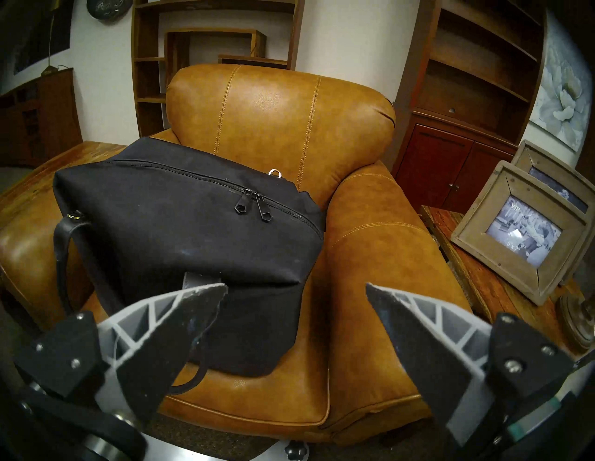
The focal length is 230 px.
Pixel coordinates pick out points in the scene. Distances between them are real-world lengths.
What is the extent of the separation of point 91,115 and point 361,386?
113.41 inches

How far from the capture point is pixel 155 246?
0.732 ft

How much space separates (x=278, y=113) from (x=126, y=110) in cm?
192.4

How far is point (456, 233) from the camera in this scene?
1.873ft

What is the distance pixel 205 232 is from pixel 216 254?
0.030m

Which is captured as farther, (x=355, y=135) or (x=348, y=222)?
(x=355, y=135)

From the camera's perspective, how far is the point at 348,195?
669 mm

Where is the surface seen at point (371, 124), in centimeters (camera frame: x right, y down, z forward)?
(25.2, -33.1, 71.4)

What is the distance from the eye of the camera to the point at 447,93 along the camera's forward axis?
1419 mm

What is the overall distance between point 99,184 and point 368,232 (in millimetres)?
485

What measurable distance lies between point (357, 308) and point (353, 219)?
25.2 centimetres

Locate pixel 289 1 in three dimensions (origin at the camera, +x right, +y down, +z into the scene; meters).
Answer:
(-0.026, -1.251, 1.052)

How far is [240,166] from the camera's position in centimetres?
36.7

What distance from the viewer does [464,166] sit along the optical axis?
1330 millimetres

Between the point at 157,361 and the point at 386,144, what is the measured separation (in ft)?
2.895

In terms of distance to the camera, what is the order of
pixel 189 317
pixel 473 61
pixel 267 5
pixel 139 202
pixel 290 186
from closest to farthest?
pixel 189 317 → pixel 139 202 → pixel 290 186 → pixel 267 5 → pixel 473 61

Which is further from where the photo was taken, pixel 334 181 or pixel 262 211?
pixel 334 181

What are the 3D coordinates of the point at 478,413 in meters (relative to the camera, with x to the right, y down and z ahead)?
(0.047, 0.048, 0.042)

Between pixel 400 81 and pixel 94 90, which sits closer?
pixel 400 81

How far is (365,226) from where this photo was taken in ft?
1.715

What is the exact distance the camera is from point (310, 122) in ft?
2.249

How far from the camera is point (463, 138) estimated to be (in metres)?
1.233

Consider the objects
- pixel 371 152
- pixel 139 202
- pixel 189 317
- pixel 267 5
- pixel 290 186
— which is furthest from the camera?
pixel 267 5
